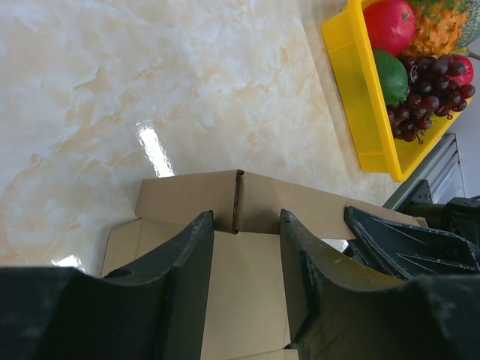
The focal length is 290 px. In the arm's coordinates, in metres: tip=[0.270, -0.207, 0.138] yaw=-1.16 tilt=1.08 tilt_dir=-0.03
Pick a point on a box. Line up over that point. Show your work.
Box: pixel (245, 322)
Spot straight below the gripper: (245, 218)
Gap right in the image ≈ 0.101 m
Gap up in the image ≈ -0.122 m
Image right, in the arm's axes = (cos(yaw), sin(yaw)) = (cos(-1.16), sin(-1.16)) = (0.399, -0.917)
Image up, in the arm's axes = (-sin(yaw), cos(yaw)) = (0.917, 0.399)
Move = gap right * image right + gap up * image up = 0.101 * (0.399, -0.917) + (-0.122) * (0.917, 0.399) = (-0.072, -0.141) m
Target = tip + move = (0.270, -0.207) + (-0.072, -0.141) = (0.198, -0.348) m
Length of the move = sqrt((-0.072)^2 + (-0.141)^2) = 0.158 m
Lined up to begin with (within 0.02 m)? 0.158 >= 0.02, so no
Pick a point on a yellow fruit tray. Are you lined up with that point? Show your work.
Yellow fruit tray: pixel (380, 153)
Spot straight below the gripper: (245, 218)
Gap right in the image ≈ 0.299 m
Gap up in the image ≈ 0.068 m
Image right, in the arm's axes = (cos(yaw), sin(yaw)) = (cos(-1.16), sin(-1.16)) = (0.399, -0.917)
Image up, in the arm's axes = (-sin(yaw), cos(yaw)) = (0.917, 0.399)
Move = gap right * image right + gap up * image up = 0.299 * (0.399, -0.917) + 0.068 * (0.917, 0.399) = (0.182, -0.247) m
Target = tip + move = (0.270, -0.207) + (0.182, -0.247) = (0.452, -0.454) m
Length of the move = sqrt(0.182^2 + (-0.247)^2) = 0.307 m
Lined up (within 0.02 m)? 0.307 >= 0.02, so no
